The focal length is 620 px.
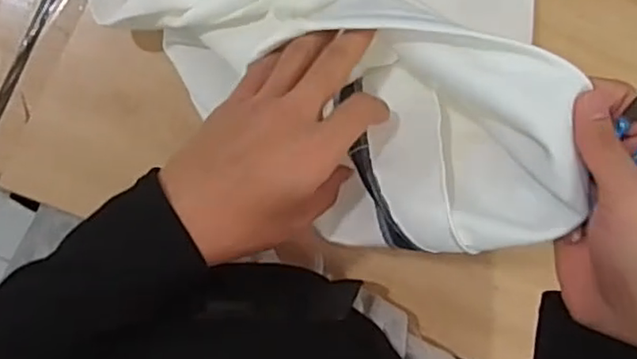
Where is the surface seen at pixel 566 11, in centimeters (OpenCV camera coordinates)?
(23.3, -15.8, 55.2)

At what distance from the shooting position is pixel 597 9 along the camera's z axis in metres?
0.550

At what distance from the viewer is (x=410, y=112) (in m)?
0.442

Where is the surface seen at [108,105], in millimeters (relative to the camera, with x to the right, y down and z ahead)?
(-171, -64, 518)

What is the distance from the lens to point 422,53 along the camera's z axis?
0.389 meters

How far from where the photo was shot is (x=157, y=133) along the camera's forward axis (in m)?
0.521

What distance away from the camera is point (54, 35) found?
1.654ft

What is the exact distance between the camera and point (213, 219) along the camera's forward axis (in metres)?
0.340

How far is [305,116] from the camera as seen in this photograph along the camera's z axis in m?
0.368

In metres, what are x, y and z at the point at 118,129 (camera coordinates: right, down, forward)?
(-0.163, -0.044, 0.521)

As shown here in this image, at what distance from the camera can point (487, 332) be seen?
0.549 metres

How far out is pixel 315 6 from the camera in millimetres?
415
